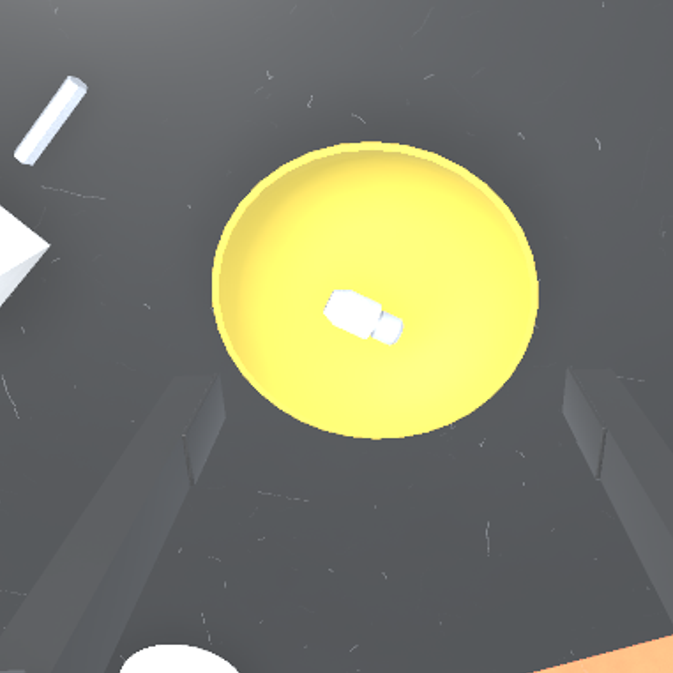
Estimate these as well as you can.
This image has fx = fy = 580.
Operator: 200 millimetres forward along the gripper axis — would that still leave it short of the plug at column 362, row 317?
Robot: no
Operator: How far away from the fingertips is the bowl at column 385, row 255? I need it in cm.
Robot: 11.7
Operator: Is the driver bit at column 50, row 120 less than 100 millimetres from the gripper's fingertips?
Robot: no
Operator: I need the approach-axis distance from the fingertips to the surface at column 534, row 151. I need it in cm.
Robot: 11.7
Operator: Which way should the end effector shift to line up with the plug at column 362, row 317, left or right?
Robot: left
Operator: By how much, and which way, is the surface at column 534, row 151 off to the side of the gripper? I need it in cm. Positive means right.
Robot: 6.4
